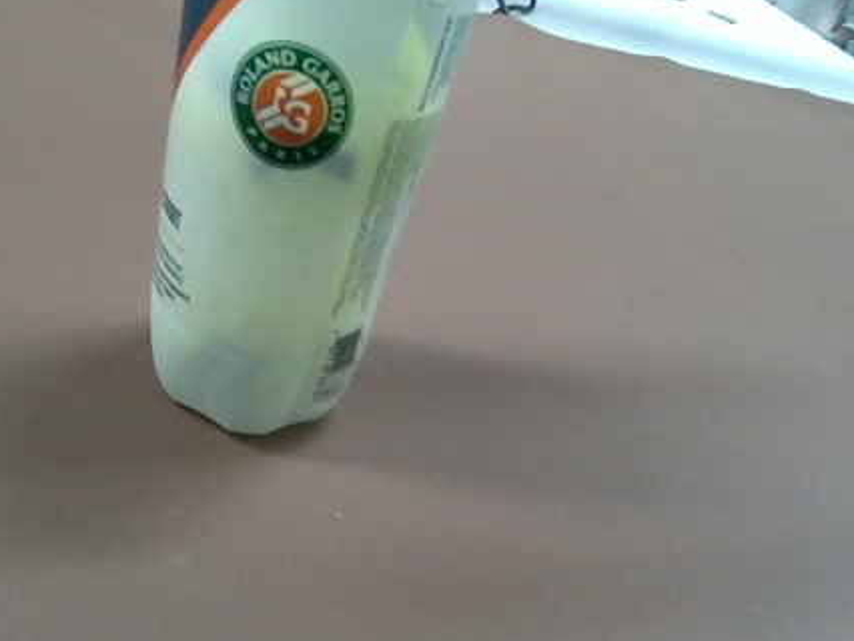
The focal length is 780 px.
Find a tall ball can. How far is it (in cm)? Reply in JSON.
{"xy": [325, 37], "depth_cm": 17.2}
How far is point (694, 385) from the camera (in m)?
0.37
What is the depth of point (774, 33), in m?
1.19
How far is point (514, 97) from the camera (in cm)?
58.5
